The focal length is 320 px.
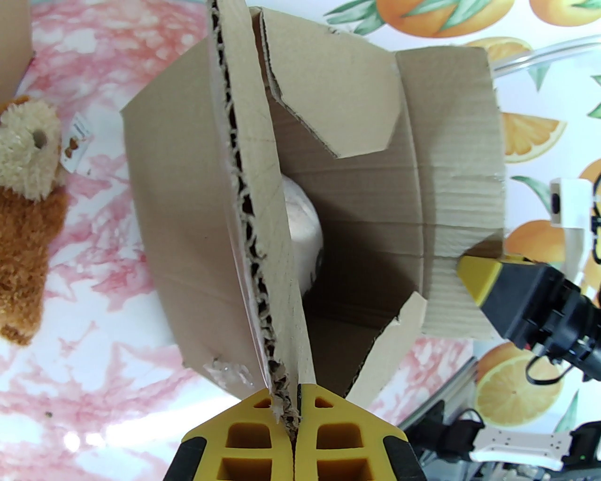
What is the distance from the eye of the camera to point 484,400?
0.687m

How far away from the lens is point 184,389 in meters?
0.284

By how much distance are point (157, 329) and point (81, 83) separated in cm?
27.0

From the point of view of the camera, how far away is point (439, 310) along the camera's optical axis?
0.752 ft

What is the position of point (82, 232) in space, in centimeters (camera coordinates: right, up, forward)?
(-19.4, 0.9, 24.2)

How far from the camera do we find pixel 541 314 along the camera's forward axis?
6.56 inches

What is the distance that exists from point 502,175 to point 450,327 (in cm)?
12.6

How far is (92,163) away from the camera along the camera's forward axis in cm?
25.1

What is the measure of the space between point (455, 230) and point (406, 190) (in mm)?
46

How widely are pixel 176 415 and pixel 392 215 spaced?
11.15 inches

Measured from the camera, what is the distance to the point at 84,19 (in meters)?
0.231

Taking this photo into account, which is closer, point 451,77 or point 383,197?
point 451,77

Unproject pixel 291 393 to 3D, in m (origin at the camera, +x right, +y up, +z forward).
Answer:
(0.000, -0.036, 0.069)

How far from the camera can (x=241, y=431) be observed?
68mm

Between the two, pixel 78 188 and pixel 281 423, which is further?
pixel 78 188

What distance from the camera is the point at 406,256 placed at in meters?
0.232

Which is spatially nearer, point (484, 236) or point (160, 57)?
point (484, 236)

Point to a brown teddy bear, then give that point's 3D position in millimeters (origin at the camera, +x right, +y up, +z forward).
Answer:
(28, 197), at (-186, 31, 158)
